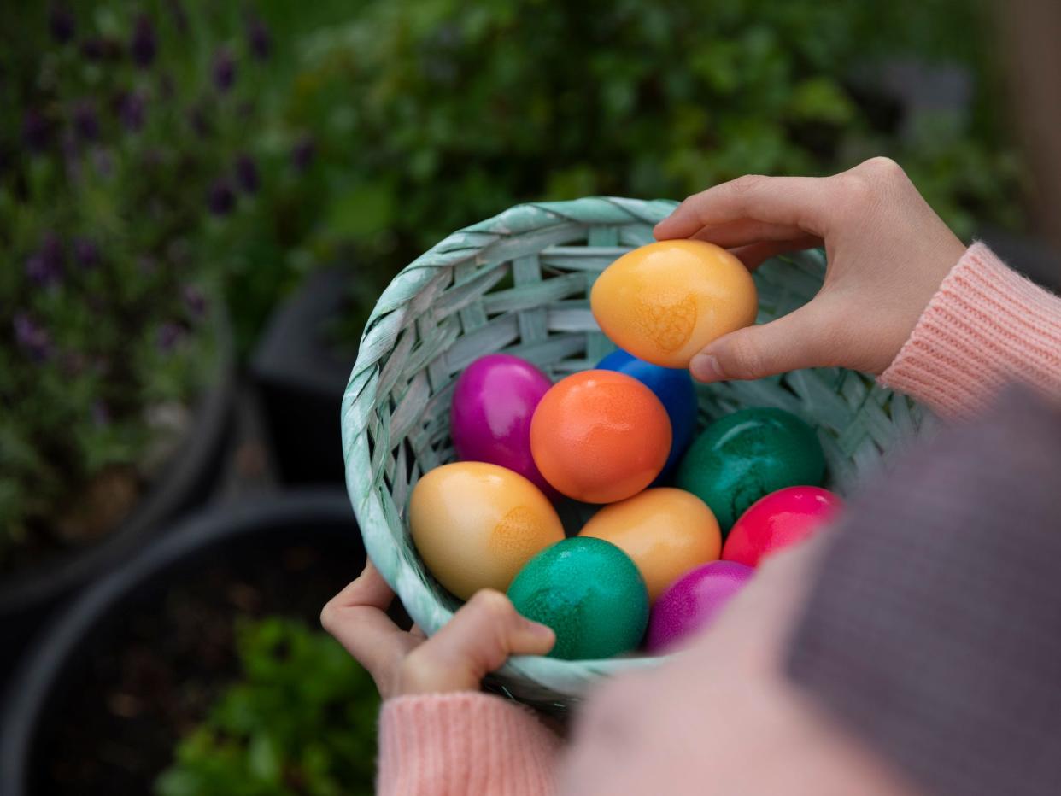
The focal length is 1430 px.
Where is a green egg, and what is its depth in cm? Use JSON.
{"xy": [750, 460], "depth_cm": 53.6}
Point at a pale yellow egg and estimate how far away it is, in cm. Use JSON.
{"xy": [478, 524], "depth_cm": 49.6}
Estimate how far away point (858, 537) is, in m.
0.331
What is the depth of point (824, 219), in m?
0.486
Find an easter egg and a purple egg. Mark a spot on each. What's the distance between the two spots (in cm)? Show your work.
Easter egg: at (673, 300), depth ≈ 50.6 cm
Purple egg: at (499, 414), depth ≈ 53.7 cm
Difference across the image ≈ 7.5 cm
Depth difference = 53.7 - 50.6 = 3.1 cm
Total distance = sqrt(difference across the image^2 + depth difference^2) = sqrt(7.5^2 + 3.1^2) = 8.1 cm
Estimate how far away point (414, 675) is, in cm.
41.8
